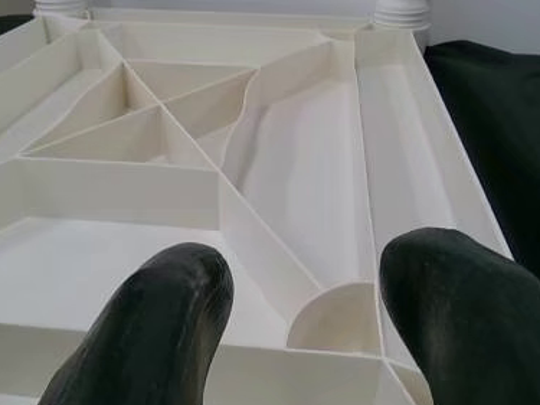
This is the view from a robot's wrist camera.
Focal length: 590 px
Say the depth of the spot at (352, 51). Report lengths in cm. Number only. 50.7
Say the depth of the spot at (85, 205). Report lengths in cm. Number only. 26.7
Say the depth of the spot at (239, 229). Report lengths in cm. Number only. 24.8
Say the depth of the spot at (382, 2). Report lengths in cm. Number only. 52.4
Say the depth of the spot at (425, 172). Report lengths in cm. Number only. 30.9
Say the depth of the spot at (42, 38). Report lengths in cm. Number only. 52.3
